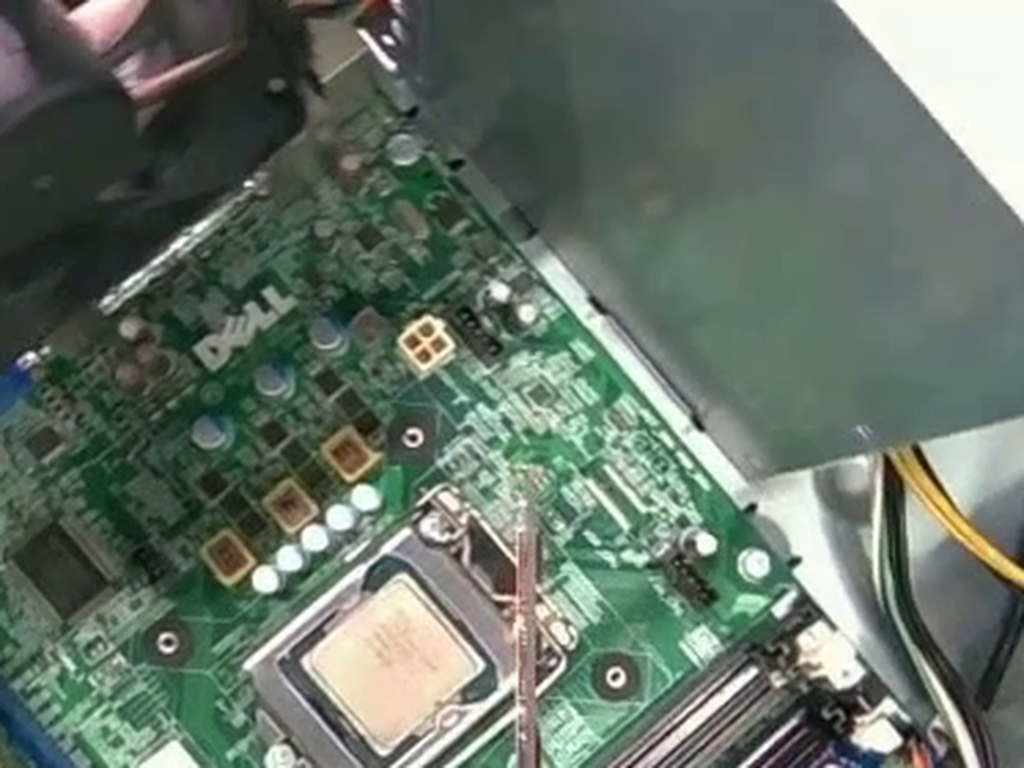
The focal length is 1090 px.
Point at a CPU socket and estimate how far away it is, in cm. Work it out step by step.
Pixel: (385, 676)
Opposite edges: (299, 755), (513, 565)
Apparent span = sqrt((513 - 299)^2 + (755 - 565)^2) = 286 px
Real span ≈ 6.6 cm
Distance from the camera = focal length * real span / apparent span = 1090 * 6.6 / 286 = 25.2 cm
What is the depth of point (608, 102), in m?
0.194
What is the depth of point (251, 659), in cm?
25.1
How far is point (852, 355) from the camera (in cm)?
18.4
